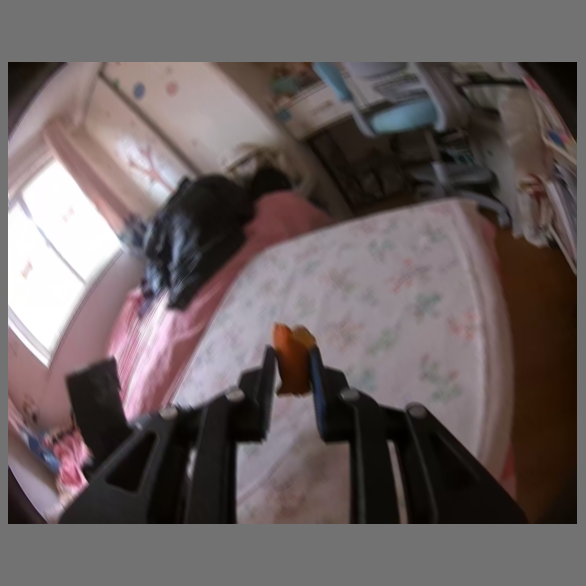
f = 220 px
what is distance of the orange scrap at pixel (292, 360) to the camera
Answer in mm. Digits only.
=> 112
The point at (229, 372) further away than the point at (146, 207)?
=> No
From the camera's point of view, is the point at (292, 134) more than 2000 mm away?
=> No
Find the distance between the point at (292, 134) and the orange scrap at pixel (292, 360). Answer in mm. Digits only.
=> 1155
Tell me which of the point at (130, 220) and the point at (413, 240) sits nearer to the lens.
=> point at (413, 240)
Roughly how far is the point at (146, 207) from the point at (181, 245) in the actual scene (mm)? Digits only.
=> 1316
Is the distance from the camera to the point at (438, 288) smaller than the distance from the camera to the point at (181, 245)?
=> Yes
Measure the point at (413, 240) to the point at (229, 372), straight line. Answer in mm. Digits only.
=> 343
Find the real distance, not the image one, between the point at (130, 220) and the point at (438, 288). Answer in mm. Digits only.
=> 1731
